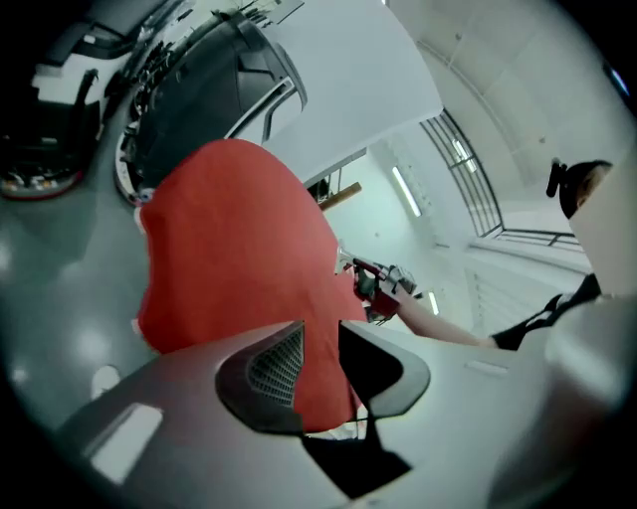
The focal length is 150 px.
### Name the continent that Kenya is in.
Africa

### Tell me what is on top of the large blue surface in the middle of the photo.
The large surface in the middle is red, not blue.

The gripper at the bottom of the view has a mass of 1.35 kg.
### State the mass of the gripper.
1.35 kg

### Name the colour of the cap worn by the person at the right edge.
Black

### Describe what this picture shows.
A fisheye view of a bright indoor space with a large red surface in the middle, dark objects on the left, gripper jaws at the bottom and a person in a black cap on the right.

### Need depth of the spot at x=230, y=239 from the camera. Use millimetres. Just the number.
187

